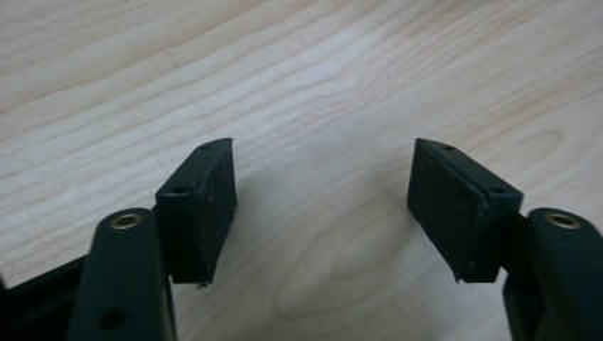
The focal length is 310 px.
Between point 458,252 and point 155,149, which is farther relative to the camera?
point 155,149

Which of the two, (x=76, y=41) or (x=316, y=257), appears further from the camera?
(x=76, y=41)

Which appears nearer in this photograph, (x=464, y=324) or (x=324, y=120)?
(x=464, y=324)

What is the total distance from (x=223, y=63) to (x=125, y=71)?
4.1cm

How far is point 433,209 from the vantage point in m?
0.087

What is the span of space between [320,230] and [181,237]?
0.167 ft

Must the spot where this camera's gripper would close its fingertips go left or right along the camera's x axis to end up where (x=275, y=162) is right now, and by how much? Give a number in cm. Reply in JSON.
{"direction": "left", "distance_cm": 2.0}

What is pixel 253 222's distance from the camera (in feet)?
0.356

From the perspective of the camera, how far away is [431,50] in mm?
139

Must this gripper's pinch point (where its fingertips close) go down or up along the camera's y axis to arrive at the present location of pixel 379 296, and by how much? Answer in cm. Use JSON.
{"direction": "down", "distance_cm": 3.9}

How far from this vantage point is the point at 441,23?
0.473ft

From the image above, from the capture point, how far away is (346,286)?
0.333 ft

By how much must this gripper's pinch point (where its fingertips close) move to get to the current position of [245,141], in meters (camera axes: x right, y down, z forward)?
(-0.032, -0.013, 0.008)

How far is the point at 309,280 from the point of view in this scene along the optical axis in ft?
0.335

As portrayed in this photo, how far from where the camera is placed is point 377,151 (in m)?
0.120

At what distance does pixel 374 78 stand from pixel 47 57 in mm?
141

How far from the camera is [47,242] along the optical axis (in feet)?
0.342

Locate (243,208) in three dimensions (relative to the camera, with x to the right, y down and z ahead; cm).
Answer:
(-2.1, 1.3, 11.0)

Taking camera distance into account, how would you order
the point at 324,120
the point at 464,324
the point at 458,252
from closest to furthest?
the point at 458,252 < the point at 464,324 < the point at 324,120

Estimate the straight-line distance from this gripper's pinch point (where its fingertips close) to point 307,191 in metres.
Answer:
0.010

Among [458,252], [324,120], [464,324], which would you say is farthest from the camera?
[324,120]

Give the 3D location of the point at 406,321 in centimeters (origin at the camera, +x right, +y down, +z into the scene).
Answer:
(3.3, 4.8, 9.8)

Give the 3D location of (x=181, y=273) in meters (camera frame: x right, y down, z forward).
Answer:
(-0.029, 0.025, 0.075)

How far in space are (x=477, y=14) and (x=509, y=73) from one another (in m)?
0.034

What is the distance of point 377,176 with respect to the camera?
0.381 ft

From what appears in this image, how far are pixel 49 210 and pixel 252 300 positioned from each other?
0.079 m

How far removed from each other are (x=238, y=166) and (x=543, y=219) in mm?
92
